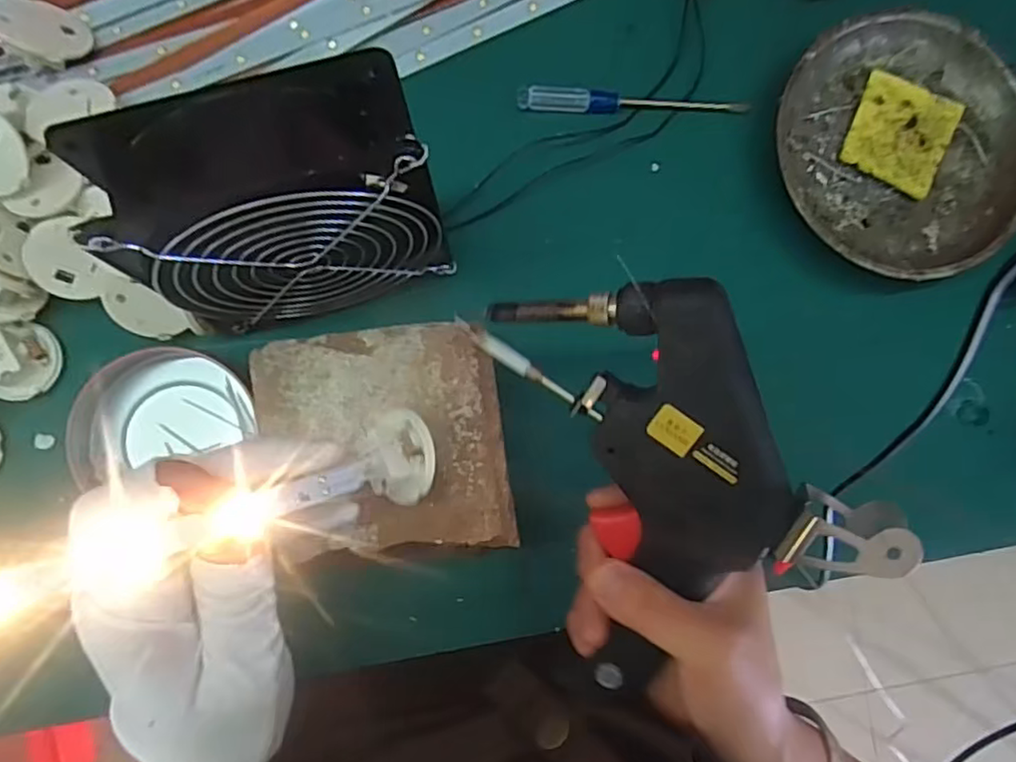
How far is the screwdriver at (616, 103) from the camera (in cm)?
34.8
